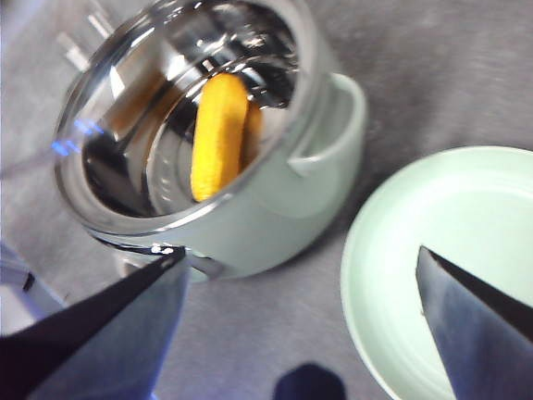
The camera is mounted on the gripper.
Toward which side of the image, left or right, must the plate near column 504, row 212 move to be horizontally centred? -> Left
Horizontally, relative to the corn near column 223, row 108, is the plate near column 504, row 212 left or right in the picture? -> Right
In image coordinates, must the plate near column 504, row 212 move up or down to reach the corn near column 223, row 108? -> Up
